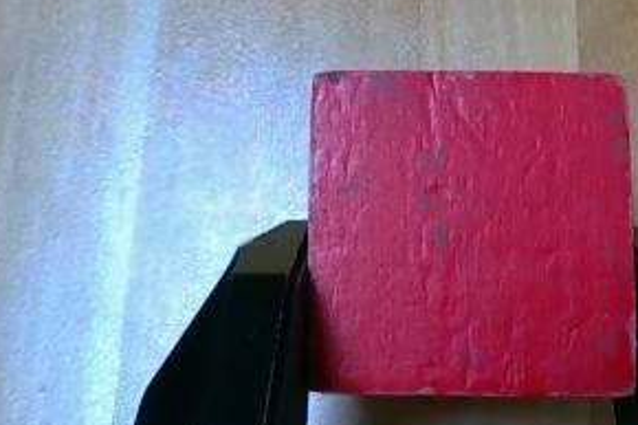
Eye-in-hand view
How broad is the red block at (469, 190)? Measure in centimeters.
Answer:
Approximately 3.9 centimeters.
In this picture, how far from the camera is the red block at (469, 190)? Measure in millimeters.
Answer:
Depth: 107 millimeters.
